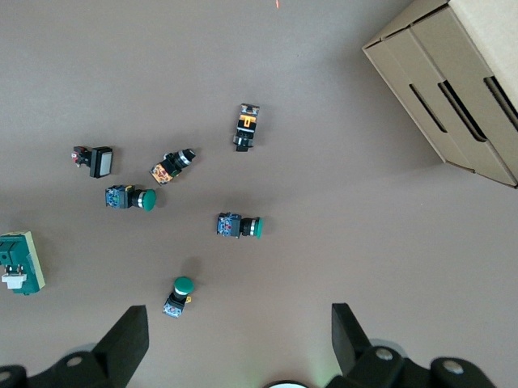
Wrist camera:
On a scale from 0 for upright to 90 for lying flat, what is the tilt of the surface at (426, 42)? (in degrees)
0
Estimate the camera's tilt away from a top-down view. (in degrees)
17
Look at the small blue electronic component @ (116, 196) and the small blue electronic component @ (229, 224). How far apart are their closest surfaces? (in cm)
11.4
